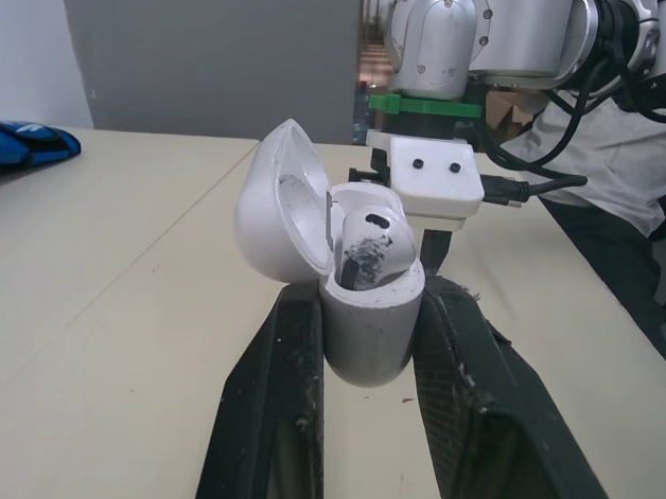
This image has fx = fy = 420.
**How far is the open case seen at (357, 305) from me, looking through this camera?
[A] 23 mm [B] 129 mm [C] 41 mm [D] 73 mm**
D

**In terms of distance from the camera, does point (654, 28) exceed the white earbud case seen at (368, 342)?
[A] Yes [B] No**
A

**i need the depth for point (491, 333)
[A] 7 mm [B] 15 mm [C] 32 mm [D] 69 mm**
D

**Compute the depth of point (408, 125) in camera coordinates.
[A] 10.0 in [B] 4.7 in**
A

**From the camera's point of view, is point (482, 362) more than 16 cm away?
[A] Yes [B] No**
B

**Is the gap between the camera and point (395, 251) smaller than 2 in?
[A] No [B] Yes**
A

